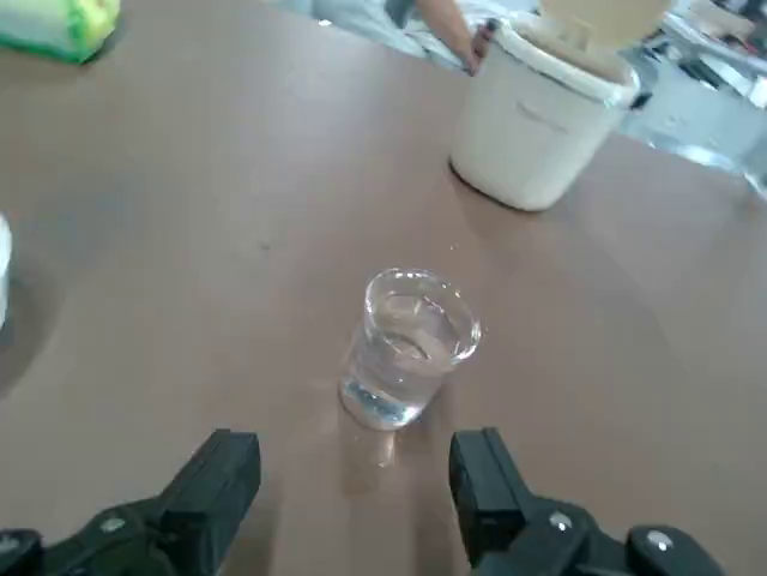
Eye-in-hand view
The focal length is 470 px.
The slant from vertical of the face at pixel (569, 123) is 4°.
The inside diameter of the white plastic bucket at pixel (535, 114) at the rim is 12.0 cm.
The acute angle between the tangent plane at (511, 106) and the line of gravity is 4°.
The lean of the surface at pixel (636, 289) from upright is 90°.
